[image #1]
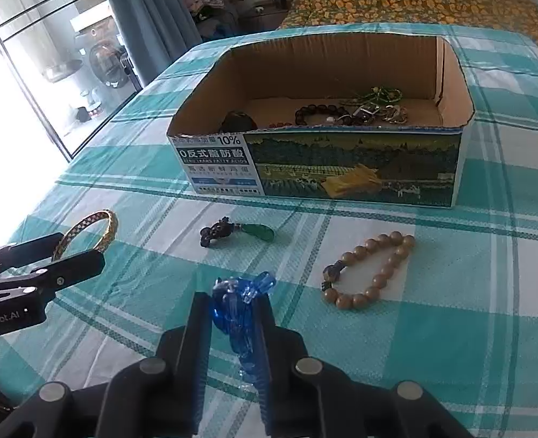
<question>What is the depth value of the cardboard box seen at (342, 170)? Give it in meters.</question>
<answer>~0.273m</answer>
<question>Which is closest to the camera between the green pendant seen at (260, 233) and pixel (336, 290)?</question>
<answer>Pixel (336, 290)</answer>
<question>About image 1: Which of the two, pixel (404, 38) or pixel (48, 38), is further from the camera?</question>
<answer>Pixel (48, 38)</answer>
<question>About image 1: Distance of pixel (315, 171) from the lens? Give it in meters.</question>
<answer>~0.283m</answer>
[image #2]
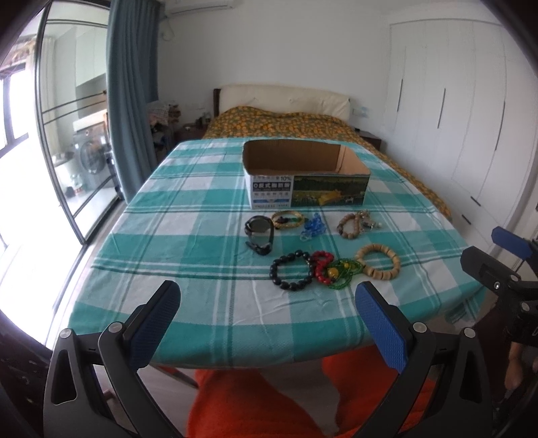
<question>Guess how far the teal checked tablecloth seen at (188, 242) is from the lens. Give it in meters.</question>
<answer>~0.349m</answer>
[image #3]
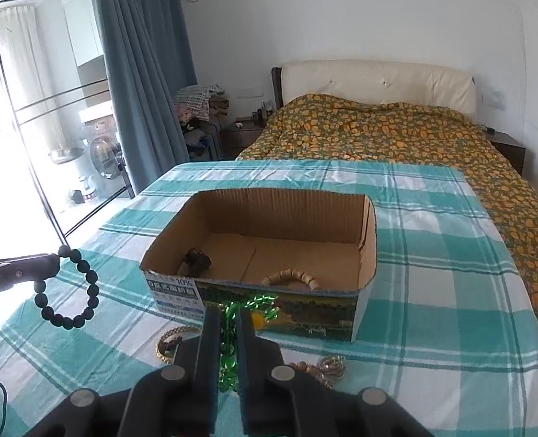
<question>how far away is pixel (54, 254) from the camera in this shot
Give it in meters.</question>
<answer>~0.191m</answer>
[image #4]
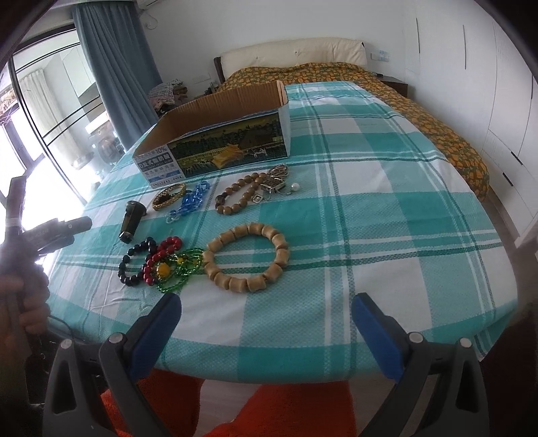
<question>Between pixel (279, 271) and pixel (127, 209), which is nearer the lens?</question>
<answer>Pixel (279, 271)</answer>
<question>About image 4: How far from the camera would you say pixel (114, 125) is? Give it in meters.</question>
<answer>~1.296m</answer>
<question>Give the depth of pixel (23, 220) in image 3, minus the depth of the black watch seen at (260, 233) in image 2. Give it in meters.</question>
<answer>1.641m</answer>
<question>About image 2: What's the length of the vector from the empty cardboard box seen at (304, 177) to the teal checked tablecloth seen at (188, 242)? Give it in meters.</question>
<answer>~0.252m</answer>
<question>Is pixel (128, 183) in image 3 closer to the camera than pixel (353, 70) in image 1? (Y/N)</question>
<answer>N</answer>
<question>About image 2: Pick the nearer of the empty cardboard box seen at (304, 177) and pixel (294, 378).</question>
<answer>The empty cardboard box seen at (304, 177)</answer>
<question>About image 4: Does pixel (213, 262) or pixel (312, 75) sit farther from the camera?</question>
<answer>Pixel (312, 75)</answer>
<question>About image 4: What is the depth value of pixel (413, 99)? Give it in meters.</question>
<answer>~1.655m</answer>
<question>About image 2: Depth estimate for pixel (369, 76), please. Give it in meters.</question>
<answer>~2.061m</answer>
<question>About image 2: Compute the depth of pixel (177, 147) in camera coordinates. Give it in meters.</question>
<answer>~0.790m</answer>
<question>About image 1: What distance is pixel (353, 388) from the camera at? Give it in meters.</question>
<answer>~0.065m</answer>
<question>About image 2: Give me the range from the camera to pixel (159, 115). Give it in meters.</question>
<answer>~1.888m</answer>
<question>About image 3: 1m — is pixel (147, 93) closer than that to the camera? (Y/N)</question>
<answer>N</answer>
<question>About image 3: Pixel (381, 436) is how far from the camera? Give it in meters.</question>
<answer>~0.050m</answer>
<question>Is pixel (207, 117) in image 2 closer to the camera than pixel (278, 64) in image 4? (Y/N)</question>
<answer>N</answer>
